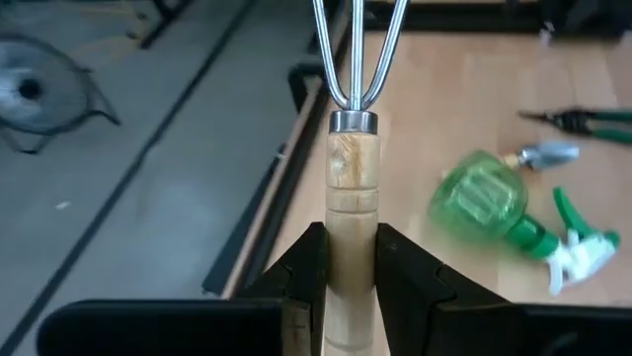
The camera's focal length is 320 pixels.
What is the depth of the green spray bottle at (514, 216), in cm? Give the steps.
Actual size ≈ 16.6 cm
Edges: (446, 176), (600, 266)
Apparent size = √((600 - 446)² + (266 - 176)²) = 178 px
Distance = focal length · actual size / apparent size = 320 · 16.6 / 178 = 29.8 cm
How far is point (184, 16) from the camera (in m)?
2.602
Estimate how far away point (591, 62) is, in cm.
46.4
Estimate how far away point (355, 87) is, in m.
0.094
